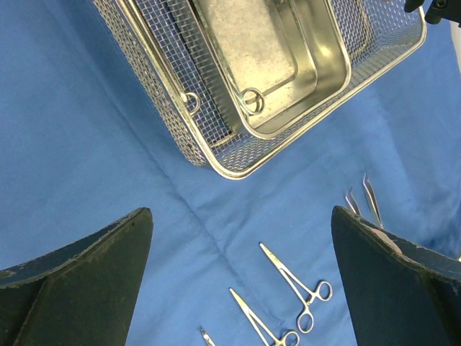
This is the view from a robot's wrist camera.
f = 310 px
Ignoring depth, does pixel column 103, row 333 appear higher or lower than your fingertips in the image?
lower
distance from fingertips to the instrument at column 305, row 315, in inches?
approx. 11.6 inches
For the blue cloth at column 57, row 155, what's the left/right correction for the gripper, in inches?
left by 5.6 inches
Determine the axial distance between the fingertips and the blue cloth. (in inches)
approx. 3.3 inches
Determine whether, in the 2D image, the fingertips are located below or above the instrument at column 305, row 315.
above
